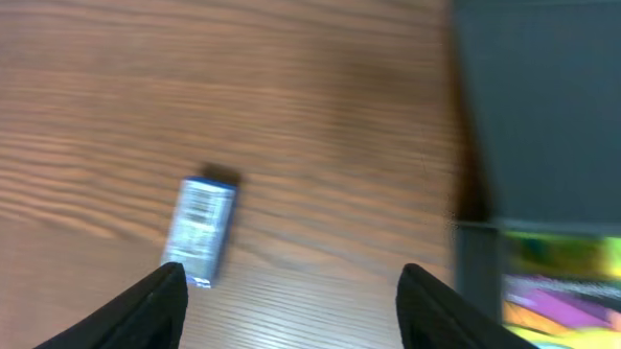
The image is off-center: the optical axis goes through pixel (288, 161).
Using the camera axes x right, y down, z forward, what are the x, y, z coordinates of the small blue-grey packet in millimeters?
(-66, 52, 250)
